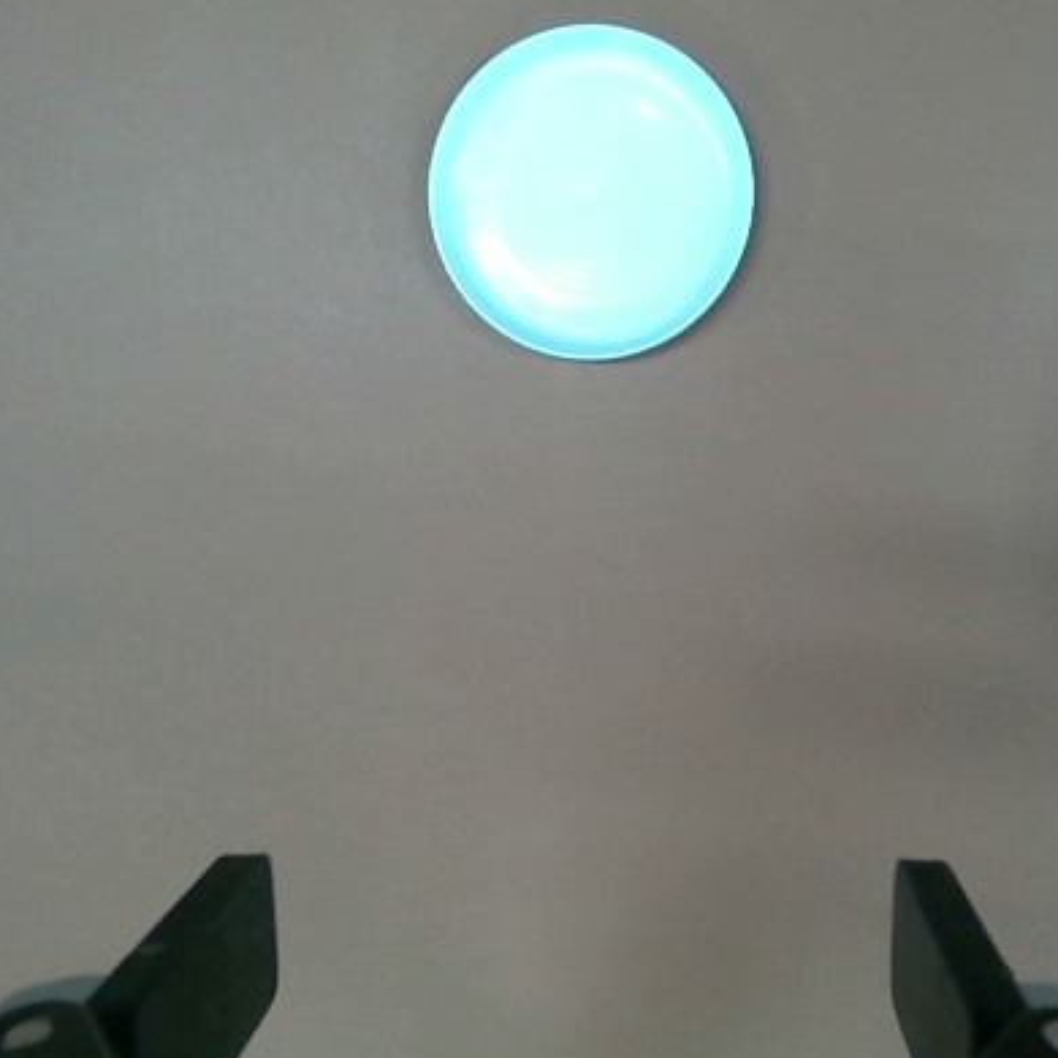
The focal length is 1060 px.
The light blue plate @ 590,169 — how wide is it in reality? ~18.4 centimeters
